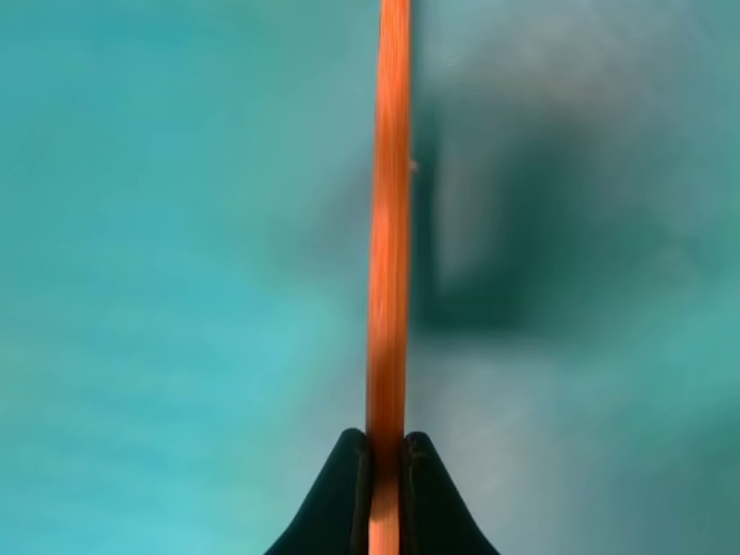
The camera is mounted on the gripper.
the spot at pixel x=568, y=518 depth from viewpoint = 12.5 centimeters.
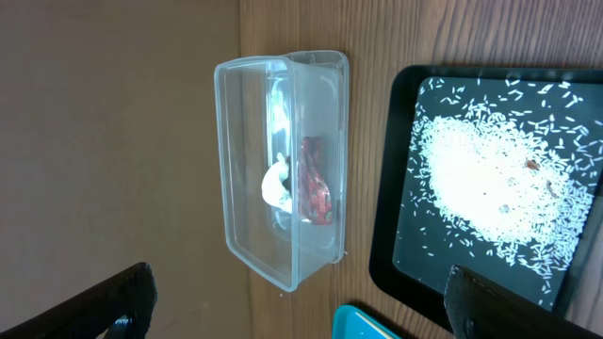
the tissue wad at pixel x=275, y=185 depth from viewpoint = 52.8 centimeters.
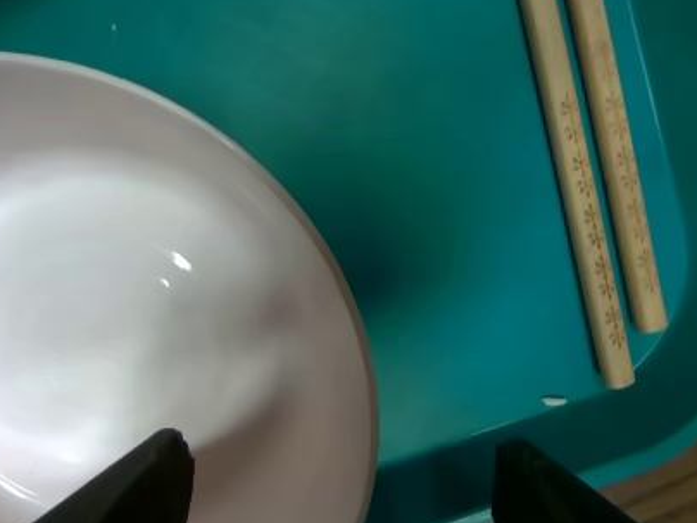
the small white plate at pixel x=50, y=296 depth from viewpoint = 13.1 centimeters.
